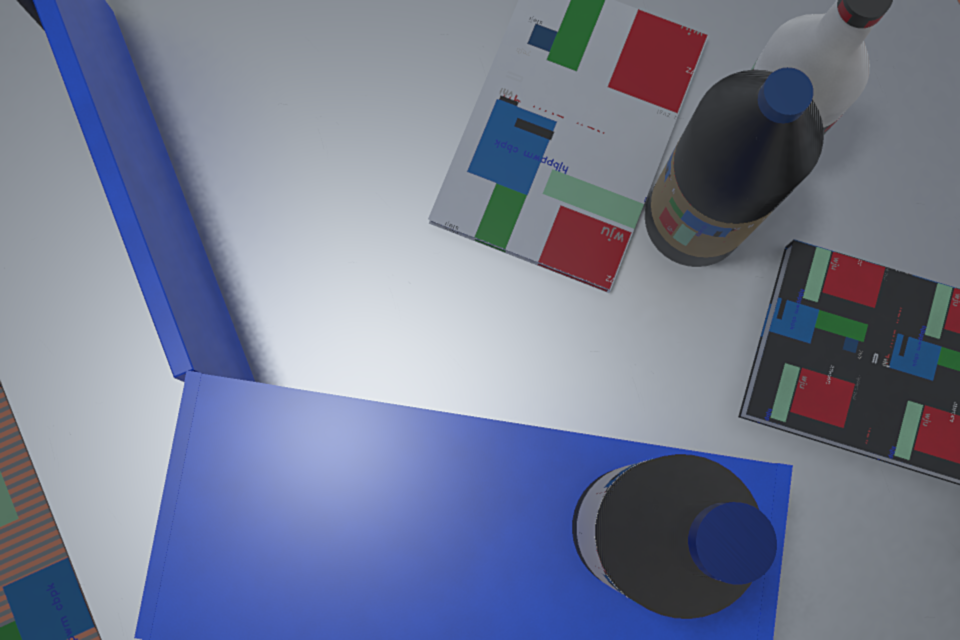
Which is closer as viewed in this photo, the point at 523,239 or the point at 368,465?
the point at 368,465

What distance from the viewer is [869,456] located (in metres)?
0.977

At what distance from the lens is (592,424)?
3.223 ft

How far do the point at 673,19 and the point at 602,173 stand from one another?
0.530 ft

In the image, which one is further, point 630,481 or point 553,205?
point 553,205

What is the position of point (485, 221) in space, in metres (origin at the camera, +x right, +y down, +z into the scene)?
(0.005, -0.084, 0.995)

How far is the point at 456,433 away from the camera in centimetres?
73.9

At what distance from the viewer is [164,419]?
98.3 centimetres

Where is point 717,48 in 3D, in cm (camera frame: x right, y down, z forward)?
(21.1, -24.1, 103.5)

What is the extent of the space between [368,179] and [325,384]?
0.182 m

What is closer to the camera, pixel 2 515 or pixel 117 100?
pixel 117 100

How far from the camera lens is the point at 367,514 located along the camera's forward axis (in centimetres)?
73.1

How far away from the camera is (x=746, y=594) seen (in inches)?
28.45

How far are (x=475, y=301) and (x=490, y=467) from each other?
0.937ft

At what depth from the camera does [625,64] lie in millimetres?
1017

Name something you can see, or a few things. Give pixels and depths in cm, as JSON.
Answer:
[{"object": "bottle", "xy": [674, 535], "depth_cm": 47.9}]

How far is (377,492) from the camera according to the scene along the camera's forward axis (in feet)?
2.404

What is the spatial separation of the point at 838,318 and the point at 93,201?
64.2cm
